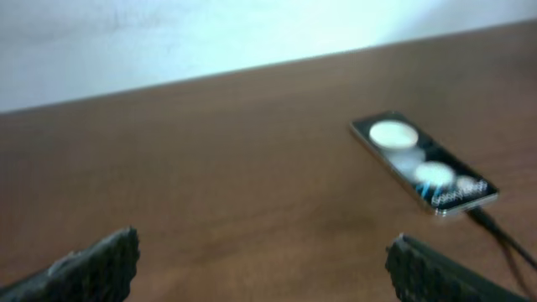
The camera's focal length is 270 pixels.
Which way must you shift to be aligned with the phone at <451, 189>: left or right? right
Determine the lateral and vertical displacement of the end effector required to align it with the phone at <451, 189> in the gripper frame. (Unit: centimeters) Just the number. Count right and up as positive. [18.0, -7.7]
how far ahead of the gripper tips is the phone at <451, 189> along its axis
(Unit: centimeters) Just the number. 15.1
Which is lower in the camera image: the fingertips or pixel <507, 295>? pixel <507, 295>
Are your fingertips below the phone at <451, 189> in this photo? yes
